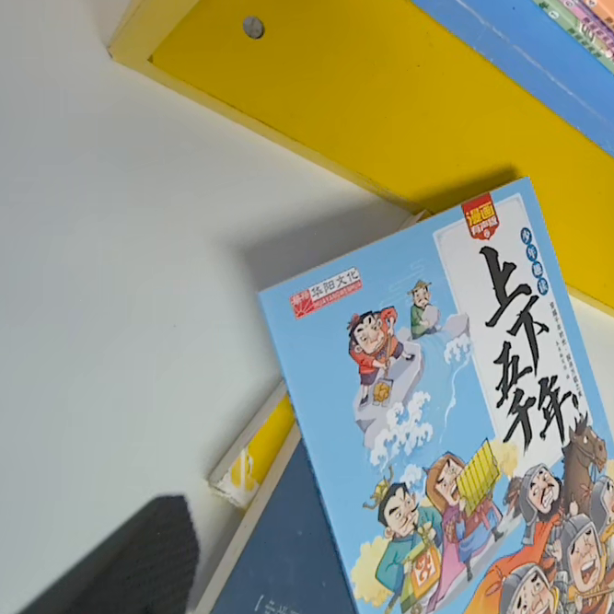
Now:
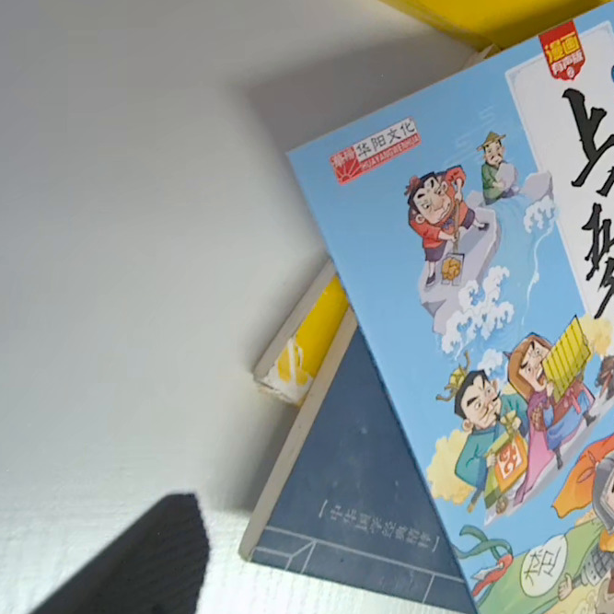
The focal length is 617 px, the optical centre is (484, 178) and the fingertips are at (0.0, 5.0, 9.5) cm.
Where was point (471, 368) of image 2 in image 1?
[394, 480]
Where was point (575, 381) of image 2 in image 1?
[485, 498]
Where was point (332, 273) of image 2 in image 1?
[283, 392]
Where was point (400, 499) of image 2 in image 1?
[326, 599]
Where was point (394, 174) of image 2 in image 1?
[339, 312]
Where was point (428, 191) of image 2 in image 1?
[366, 327]
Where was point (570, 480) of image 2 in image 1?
[478, 593]
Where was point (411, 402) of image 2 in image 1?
[341, 509]
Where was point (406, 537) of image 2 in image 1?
out of view
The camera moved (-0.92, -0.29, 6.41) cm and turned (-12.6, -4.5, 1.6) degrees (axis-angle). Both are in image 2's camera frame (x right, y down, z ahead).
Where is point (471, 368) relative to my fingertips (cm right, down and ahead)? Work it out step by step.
Same point in image 1: (394, 480)
Lens distortion: small, but non-square pixels can throw off triangulation
Depth ≈ 22.1 cm
Right of the camera ≈ -0.4 cm
Down from the camera ≈ 6.4 cm
Offset = (right, down, depth) - fingertips = (-0.4, 6.4, 22.1) - (0.0, 5.0, 9.5) = (-0.4, 1.4, 12.6) cm
Would the fingertips close on that exact spot? no
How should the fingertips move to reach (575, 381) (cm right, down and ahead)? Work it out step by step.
Same point in image 1: (485, 498)
Lens distortion: small, but non-square pixels can throw off triangulation
Depth ≈ 25.1 cm
Right of the camera ≈ 3.7 cm
Down from the camera ≈ 7.7 cm
Offset = (right, down, depth) - fingertips = (3.7, 7.7, 25.1) - (0.0, 5.0, 9.5) = (3.7, 2.7, 15.6) cm
Would the fingertips close on that exact spot? no
